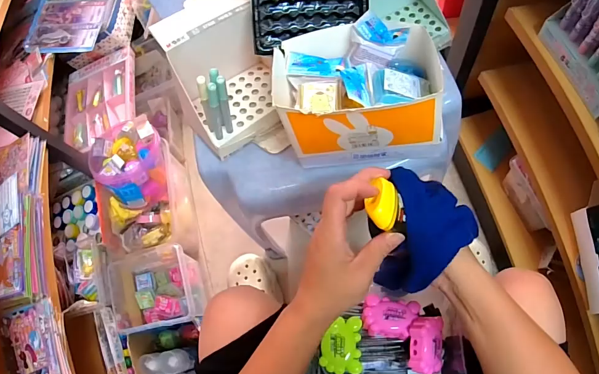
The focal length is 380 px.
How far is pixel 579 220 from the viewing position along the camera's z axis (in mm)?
479

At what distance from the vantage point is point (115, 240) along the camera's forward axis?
2.761ft

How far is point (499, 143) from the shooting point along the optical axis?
2.590 ft

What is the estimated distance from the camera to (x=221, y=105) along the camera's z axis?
1.396 feet

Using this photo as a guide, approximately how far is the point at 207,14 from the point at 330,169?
9.84 inches

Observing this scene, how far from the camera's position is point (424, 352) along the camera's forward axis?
0.392m

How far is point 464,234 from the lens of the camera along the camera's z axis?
12.74 inches

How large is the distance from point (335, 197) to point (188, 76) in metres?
0.265

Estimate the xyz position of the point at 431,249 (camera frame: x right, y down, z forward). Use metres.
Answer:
(0.114, 0.055, 0.312)

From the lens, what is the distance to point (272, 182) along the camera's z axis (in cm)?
48.0

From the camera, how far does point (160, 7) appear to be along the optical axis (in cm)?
48.3

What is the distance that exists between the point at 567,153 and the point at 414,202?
1.554 ft

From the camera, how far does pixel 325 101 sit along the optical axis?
407 mm

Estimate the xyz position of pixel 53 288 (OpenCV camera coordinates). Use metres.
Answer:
(-0.457, 0.183, 0.574)

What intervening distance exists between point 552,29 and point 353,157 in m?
0.338

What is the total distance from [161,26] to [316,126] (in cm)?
23.6

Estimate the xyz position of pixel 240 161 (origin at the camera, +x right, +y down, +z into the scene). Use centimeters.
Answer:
(-7.8, -3.3, 49.3)
